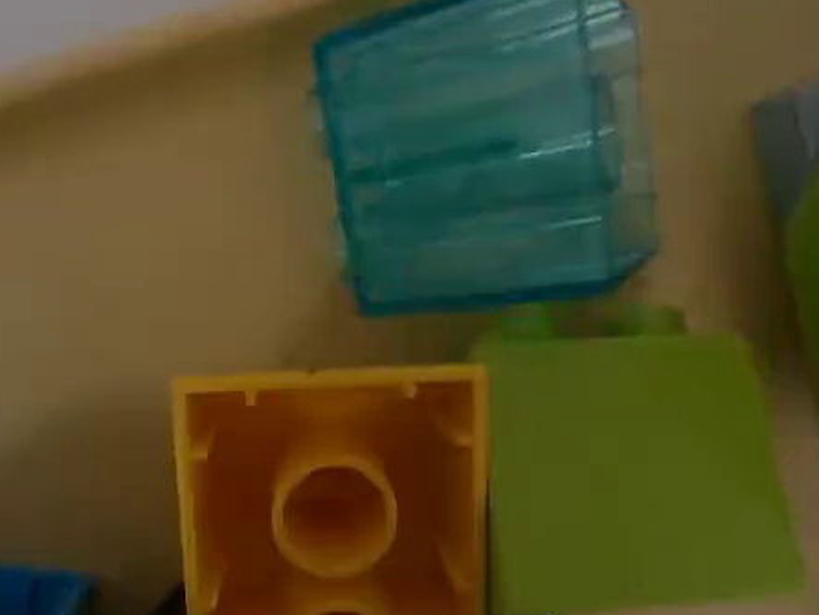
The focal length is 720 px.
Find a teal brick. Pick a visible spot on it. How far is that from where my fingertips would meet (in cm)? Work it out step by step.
Where the fingertips would meet: pixel (344, 614), depth ≈ 9.5 cm
Teal brick: pixel (482, 147), depth ≈ 8.0 cm
Ahead = object depth − fingertip depth = 8.0 − 9.5 = -1.5 cm
Right of the fingertips ≈ 1.5 cm
Down from the fingertips ≈ -5.8 cm
Distance = √(ahead² + right² + down²) = √((-1.5)² + 1.5² + (-5.8)²) = 6.2 cm
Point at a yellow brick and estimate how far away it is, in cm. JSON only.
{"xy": [338, 577], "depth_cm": 7.3}
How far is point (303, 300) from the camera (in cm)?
9.6
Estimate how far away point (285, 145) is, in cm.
9.3
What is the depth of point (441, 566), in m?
0.08
